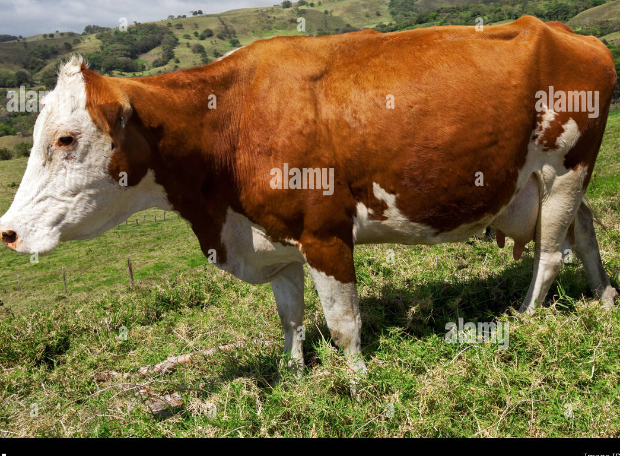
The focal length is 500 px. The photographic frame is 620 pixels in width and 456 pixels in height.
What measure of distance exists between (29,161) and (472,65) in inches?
136

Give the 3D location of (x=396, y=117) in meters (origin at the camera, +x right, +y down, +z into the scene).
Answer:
(0.67, -0.86, 3.90)

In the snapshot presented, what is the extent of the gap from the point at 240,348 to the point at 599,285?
3835 millimetres

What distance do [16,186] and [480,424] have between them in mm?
54331

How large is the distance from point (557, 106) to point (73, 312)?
26.5ft

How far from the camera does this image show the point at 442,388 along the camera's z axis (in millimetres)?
3996

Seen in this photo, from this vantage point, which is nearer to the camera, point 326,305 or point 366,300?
point 326,305

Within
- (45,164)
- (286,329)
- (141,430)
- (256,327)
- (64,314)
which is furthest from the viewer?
(64,314)

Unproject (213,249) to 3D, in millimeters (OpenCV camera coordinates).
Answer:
(-808, 176, 4221)

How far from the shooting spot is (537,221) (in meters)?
4.88

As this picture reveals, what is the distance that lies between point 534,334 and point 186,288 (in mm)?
5321

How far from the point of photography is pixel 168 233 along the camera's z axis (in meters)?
33.0

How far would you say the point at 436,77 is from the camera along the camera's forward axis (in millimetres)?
3994

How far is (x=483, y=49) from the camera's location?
165 inches

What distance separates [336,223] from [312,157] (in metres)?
0.56

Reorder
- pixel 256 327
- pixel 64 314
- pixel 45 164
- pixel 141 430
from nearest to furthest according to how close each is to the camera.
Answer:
pixel 45 164 → pixel 141 430 → pixel 256 327 → pixel 64 314

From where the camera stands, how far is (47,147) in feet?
10.8

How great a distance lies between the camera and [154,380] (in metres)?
4.96

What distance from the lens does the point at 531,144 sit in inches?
173

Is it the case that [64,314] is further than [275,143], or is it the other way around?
[64,314]

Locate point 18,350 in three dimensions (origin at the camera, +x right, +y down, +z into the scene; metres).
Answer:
(-3.73, 1.56, 6.44)

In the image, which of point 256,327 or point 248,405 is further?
point 256,327

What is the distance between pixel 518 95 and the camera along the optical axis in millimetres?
4150
